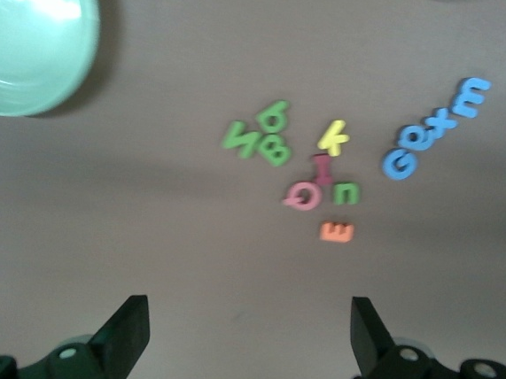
How far do I need to slide sideways to line up with the green plate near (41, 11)? Answer in cm. Answer: Left by 20.6 centimetres
Quick one: depth of the green plate? Answer in cm. Answer: 32.0 centimetres
